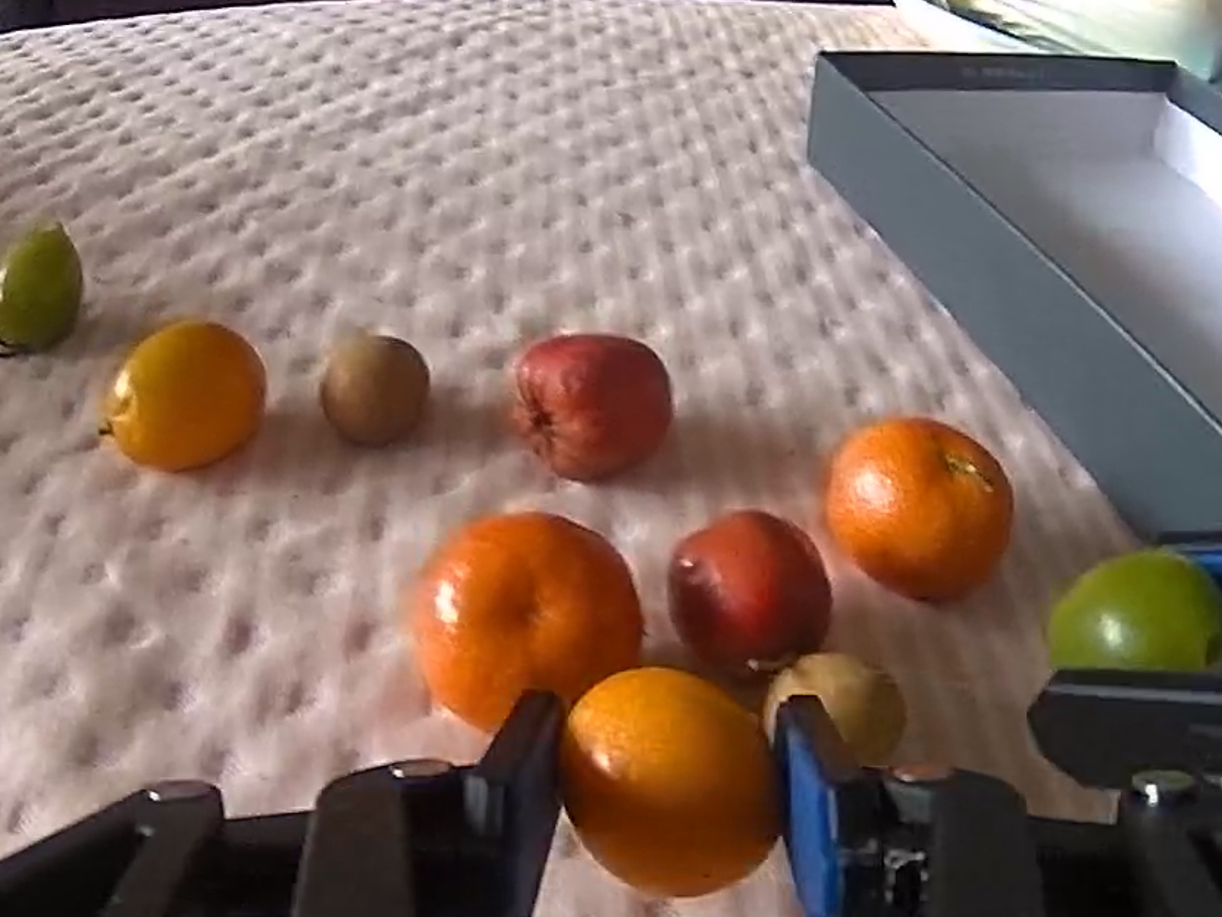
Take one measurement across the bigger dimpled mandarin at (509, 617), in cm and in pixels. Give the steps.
True span ~ 3.9 cm
Opposite edges: (413, 648), (633, 578)
Span in pixels = sqrt((633 - 413)**2 + (648 - 578)**2) = 231 px
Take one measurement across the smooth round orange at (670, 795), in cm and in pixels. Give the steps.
True span ~ 3.2 cm
Opposite edges: (658, 666), (681, 897)
Span in pixels = sqrt((681 - 658)**2 + (897 - 666)**2) = 232 px
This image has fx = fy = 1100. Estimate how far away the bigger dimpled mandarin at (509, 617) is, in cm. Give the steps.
Depth = focal length * true span / span in pixels = 1100 * 3.9 / 231 = 18.6 cm
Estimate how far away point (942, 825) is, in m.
0.10
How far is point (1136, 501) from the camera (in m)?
0.24
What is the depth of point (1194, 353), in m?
0.31
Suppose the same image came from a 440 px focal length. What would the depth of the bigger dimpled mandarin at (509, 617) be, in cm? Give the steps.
Depth = focal length * true span / span in pixels = 440 * 3.9 / 231 = 7.4 cm
